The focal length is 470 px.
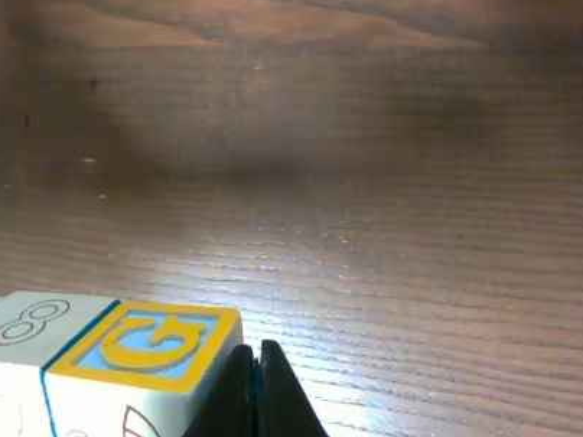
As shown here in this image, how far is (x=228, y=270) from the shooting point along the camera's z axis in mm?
194

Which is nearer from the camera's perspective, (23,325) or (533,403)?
(23,325)

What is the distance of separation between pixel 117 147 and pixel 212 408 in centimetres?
16.1

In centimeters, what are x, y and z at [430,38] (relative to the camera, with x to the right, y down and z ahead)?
(5.4, -7.0, 18.7)

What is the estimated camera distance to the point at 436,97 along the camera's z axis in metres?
0.186

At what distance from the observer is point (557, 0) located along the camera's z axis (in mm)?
182

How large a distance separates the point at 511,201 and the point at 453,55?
6.0cm

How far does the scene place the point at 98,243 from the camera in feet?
0.660

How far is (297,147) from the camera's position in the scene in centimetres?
19.2

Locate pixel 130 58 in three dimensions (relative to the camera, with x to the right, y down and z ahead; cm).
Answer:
(-7.2, -7.1, 20.1)

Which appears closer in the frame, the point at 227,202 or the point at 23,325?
the point at 23,325

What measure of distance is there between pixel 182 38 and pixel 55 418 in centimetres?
16.4

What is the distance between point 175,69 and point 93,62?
0.132 ft

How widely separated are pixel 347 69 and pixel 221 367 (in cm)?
14.0

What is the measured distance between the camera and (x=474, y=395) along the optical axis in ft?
0.601

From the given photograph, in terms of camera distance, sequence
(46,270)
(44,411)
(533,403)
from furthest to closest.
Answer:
(46,270) → (533,403) → (44,411)

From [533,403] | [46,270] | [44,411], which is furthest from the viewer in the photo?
[46,270]

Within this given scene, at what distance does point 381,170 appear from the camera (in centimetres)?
18.8

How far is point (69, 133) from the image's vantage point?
20.4 centimetres

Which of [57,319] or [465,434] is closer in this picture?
[57,319]

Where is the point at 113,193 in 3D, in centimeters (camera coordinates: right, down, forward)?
(-7.9, -1.1, 20.1)

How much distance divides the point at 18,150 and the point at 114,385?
6.84 inches

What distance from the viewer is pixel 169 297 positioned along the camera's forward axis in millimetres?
197
